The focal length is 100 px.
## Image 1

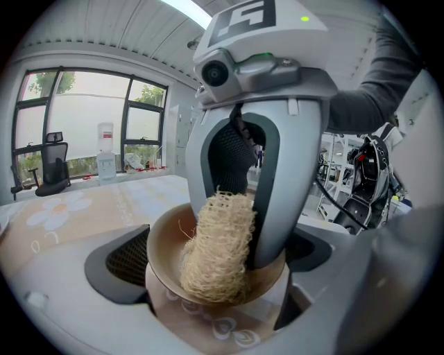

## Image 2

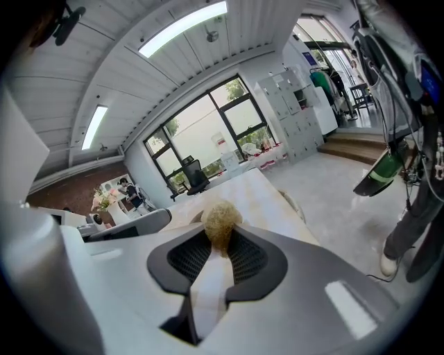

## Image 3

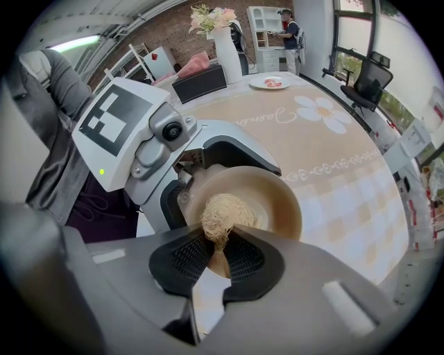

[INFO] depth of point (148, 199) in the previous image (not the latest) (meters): 2.87
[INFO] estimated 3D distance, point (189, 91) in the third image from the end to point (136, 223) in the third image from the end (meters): 3.30
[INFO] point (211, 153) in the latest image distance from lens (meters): 0.14
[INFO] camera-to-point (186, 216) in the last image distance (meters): 0.16
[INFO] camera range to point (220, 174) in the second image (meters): 2.43
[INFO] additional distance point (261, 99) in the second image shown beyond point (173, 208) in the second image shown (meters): 1.24
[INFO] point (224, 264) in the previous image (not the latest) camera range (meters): 0.15
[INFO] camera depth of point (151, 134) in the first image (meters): 2.14
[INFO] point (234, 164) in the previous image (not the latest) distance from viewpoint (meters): 2.25
